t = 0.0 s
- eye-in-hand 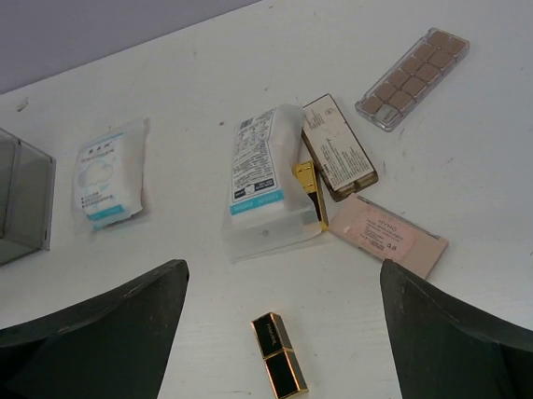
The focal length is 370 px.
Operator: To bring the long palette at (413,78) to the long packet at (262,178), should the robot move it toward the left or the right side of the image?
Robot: left
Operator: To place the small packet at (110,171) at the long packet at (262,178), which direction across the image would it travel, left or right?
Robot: right
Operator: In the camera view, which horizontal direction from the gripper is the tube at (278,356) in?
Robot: left
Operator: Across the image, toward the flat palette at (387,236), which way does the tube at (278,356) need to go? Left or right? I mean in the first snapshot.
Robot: right
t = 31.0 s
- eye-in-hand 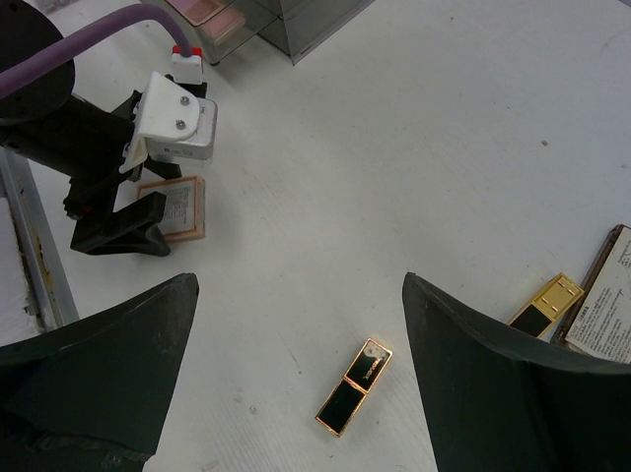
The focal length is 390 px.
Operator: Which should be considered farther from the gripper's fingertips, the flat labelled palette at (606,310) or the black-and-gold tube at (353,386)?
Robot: the flat labelled palette
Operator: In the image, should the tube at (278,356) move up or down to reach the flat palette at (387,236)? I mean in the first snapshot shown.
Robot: up
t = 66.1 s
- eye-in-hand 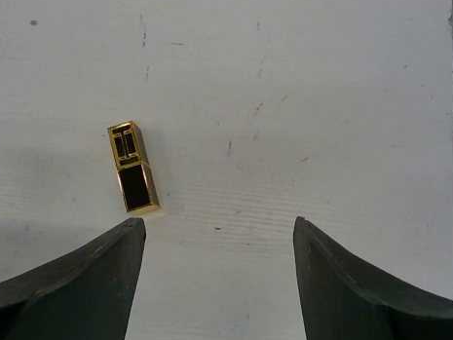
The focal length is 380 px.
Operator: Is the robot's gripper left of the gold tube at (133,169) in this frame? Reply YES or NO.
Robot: NO
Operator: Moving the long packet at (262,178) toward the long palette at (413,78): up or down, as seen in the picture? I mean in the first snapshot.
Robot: up
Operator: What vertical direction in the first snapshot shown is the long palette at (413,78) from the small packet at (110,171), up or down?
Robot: up
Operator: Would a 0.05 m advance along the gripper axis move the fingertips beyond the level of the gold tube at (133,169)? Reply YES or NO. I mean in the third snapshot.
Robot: NO
